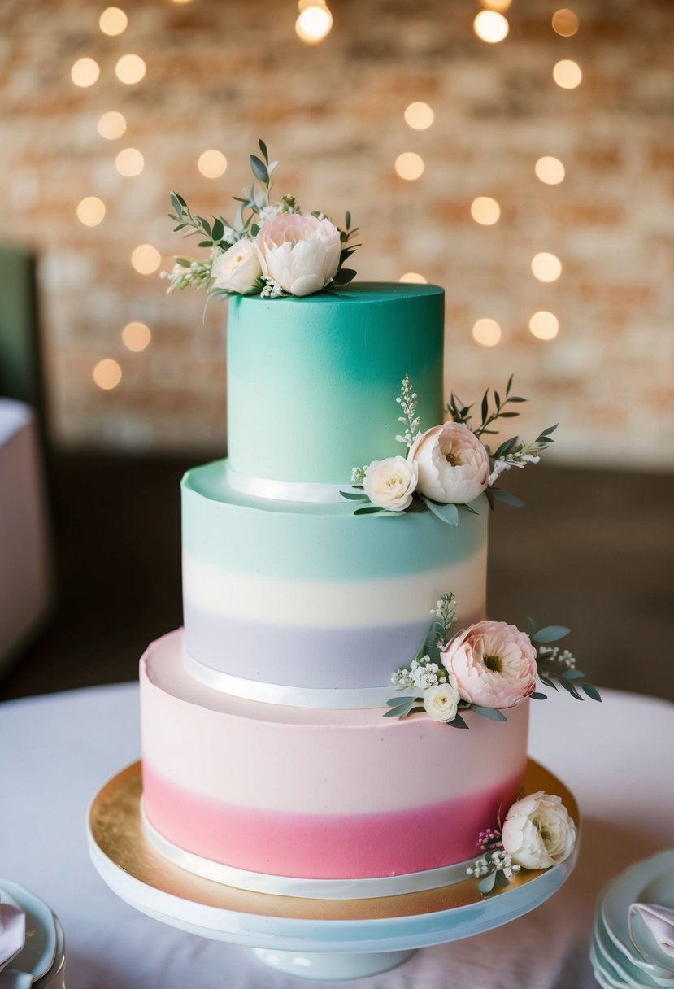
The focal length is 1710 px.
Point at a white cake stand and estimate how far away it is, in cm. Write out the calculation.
Position in the image: (306, 919)
Opposite edges: (96, 868), (550, 895)
Size in the image = sqrt((550 - 96)^2 + (895 - 868)^2) = 455 px
Real size ≈ 29.1 cm
Distance from the camera = focal length * real size / size in the image = 1710 * 29.1 / 455 = 109.4 cm
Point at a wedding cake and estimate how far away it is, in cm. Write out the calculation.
Position in the image: (342, 594)
Opposite edges: (265, 149), (366, 896)
Size in the image = sqrt((366 - 265)^2 + (896 - 149)^2) = 754 px
Real size ≈ 49.6 cm
Distance from the camera = focal length * real size / size in the image = 1710 * 49.6 / 754 = 112.5 cm
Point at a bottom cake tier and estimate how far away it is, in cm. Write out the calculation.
Position in the image: (315, 786)
Opposite edges: (143, 764), (508, 806)
Size in the image = sqrt((508 - 143)^2 + (806 - 764)^2) = 367 px
Real size ≈ 24.1 cm
Distance from the camera = focal length * real size / size in the image = 1710 * 24.1 / 367 = 112.3 cm
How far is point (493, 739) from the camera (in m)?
1.14
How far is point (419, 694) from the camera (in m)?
1.11
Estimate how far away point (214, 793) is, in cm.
113.1
